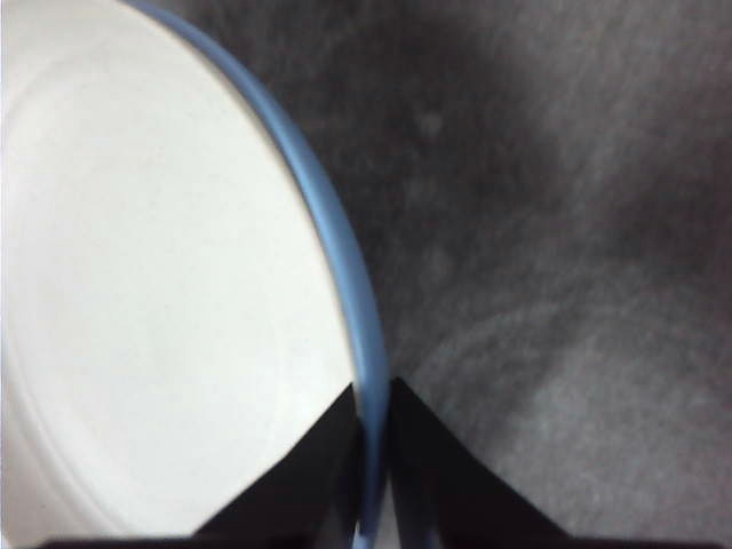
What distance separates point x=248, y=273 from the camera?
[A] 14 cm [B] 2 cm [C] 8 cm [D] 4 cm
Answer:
[A]
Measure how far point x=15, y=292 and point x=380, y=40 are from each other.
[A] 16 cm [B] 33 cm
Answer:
[A]
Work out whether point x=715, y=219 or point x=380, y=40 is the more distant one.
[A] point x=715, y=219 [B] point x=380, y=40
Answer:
[B]
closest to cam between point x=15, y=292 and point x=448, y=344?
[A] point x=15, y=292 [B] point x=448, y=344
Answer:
[B]
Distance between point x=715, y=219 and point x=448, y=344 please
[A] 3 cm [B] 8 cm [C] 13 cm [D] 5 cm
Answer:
[B]
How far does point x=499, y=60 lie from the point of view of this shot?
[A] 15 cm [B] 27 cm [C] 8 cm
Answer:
[A]
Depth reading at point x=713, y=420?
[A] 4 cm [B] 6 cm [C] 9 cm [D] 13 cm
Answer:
[D]
